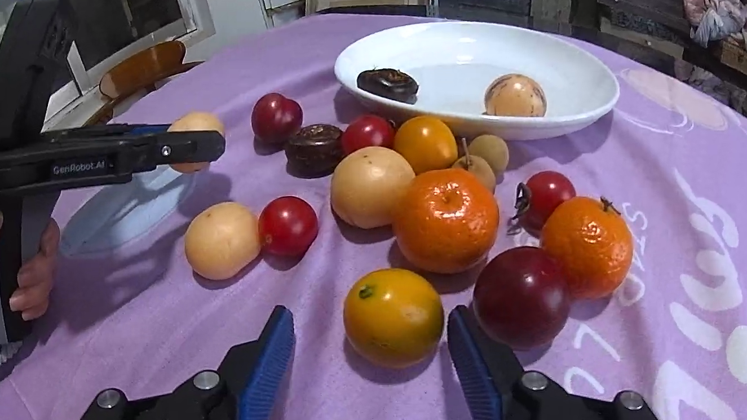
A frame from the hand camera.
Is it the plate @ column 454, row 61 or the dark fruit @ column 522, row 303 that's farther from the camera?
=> The plate.
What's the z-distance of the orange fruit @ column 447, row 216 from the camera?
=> 13.8 cm.
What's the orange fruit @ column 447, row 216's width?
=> 4.6 cm.
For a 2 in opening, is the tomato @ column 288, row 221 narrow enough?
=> Yes.
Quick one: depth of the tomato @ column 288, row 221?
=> 16.8 cm.
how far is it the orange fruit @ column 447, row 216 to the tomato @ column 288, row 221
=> 7.8 cm.
